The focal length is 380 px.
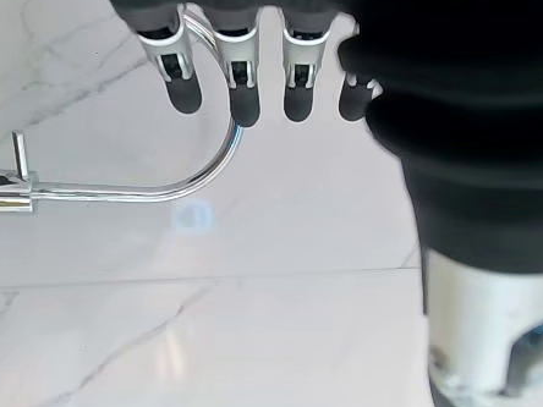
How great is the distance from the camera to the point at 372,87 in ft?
0.396

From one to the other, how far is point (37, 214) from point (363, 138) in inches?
17.74

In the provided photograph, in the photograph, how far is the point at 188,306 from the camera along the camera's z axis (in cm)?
54.1

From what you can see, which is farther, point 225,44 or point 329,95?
point 329,95

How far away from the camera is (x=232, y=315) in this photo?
1.848 feet

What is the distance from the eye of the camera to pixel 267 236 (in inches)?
22.15

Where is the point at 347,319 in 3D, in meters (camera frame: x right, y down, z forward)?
(0.126, 0.192, 0.625)

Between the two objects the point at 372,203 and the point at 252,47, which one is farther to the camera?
the point at 372,203

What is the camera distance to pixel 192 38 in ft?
1.636

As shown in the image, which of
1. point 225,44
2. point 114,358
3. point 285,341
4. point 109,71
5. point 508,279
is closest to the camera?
point 508,279

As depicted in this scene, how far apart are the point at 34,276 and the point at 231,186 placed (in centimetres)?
25.6

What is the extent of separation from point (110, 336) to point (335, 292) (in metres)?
0.325

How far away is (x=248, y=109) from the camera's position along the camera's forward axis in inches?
6.64

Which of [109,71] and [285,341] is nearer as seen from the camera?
[109,71]

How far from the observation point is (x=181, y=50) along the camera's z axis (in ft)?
0.383

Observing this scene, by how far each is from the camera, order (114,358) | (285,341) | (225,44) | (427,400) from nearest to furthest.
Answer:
(225,44)
(114,358)
(285,341)
(427,400)

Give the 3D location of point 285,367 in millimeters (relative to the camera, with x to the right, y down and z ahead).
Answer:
(23, 255, 602)

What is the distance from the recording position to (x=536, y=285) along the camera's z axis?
0.220 feet

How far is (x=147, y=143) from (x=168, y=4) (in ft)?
1.433

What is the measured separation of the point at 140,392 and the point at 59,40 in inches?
17.93

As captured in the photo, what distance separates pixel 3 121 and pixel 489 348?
51.7cm

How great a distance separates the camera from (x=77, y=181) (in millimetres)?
477

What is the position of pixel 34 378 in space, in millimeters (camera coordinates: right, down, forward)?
(-286, 212, 493)
